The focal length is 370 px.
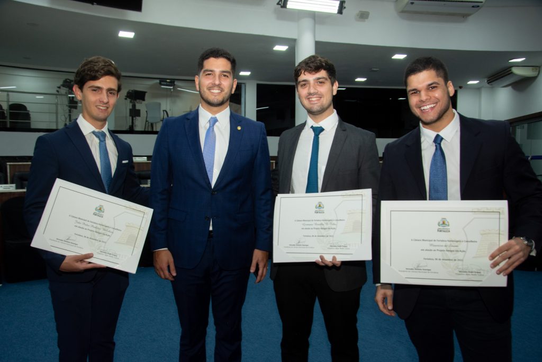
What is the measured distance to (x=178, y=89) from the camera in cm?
980

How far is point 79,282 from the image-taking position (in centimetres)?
149

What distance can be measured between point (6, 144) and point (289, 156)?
28.5 ft

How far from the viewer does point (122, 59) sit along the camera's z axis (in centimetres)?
780

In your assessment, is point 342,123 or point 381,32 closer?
point 342,123

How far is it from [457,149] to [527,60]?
8.51 meters

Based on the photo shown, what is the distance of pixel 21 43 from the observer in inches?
267

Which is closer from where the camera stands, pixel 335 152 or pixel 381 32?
pixel 335 152

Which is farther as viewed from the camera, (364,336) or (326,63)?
(364,336)

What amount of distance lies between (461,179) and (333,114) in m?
0.69

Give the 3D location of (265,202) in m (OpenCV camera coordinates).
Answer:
(-0.03, 0.10, 1.76)

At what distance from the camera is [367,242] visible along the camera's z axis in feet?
4.74

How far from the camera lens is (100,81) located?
5.32 feet

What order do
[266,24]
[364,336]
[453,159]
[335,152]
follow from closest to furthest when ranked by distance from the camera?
[453,159]
[335,152]
[364,336]
[266,24]

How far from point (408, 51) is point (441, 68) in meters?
6.27

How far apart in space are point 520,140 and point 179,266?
33.4 feet

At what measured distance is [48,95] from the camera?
8.81 meters

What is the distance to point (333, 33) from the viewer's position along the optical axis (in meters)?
6.31

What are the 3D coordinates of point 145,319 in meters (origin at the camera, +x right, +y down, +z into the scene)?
(-1.01, 1.11, 2.96)

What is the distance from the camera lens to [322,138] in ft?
5.77

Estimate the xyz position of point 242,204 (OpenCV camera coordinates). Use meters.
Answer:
(-0.13, 0.11, 1.72)

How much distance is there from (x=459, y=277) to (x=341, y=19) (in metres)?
5.99

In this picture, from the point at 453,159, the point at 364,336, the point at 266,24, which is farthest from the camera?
the point at 266,24
